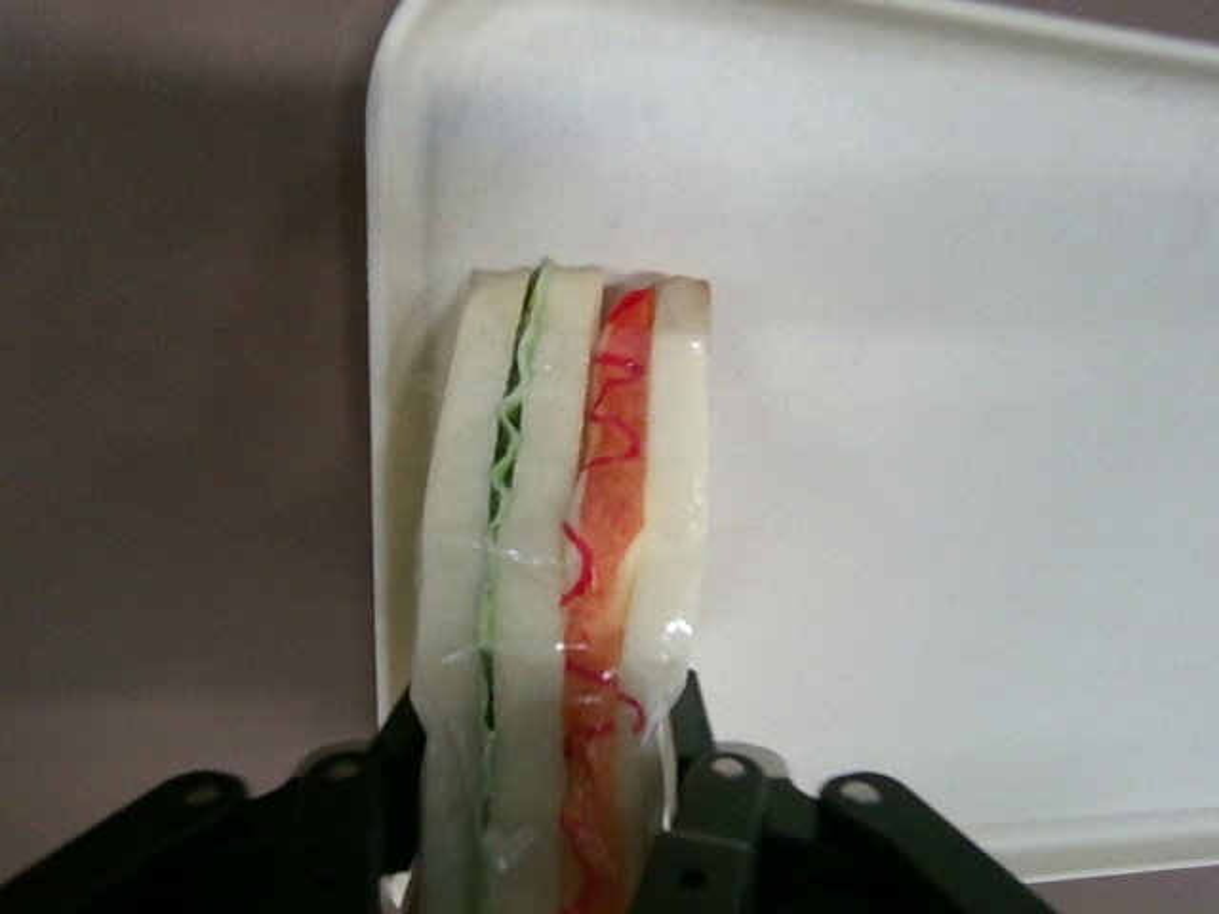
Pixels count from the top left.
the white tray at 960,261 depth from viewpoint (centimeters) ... 17.6
